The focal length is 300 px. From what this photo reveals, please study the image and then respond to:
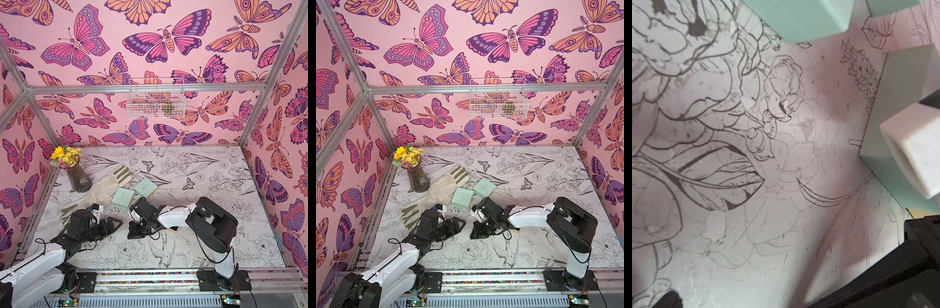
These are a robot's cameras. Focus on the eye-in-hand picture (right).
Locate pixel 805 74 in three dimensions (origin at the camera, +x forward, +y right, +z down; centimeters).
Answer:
(16.4, 1.1, -4.2)

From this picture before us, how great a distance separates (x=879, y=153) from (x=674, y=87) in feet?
0.456

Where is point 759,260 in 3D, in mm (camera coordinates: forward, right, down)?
(145, -12, 48)

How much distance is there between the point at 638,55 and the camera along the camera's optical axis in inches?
3.97

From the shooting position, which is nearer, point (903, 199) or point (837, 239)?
point (837, 239)

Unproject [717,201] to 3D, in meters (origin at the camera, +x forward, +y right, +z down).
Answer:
(0.126, -0.029, 0.018)

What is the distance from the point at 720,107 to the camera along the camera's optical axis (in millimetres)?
125

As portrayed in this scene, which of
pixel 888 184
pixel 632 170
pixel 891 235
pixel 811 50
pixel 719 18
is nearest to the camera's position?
pixel 632 170

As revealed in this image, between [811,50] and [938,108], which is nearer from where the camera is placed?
[938,108]

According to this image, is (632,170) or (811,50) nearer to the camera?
(632,170)

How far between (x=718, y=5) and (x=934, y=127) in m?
0.098

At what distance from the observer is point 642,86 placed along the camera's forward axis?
102mm

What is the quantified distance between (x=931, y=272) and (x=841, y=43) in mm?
134

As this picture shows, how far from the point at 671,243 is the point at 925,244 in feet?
0.421

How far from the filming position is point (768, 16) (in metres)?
0.134

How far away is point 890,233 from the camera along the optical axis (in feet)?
0.840

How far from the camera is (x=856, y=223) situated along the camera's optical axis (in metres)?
0.212

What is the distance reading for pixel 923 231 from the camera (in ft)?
0.565

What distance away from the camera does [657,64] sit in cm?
10.6

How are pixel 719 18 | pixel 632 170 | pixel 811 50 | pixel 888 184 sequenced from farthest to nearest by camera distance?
pixel 888 184 → pixel 811 50 → pixel 719 18 → pixel 632 170

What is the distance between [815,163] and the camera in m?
0.174

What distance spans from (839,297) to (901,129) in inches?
3.50

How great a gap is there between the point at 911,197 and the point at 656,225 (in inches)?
7.90
